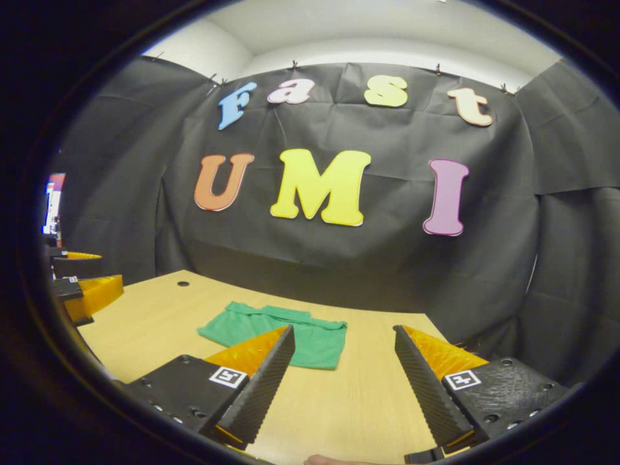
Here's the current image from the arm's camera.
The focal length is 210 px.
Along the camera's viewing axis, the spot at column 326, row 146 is 29.2 in out.
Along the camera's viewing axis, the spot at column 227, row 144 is 34.3 in out.
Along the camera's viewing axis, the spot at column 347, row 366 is 15.2 in out.
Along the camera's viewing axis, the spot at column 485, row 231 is 21.2 in out.
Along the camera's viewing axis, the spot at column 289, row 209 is 30.2 in out.
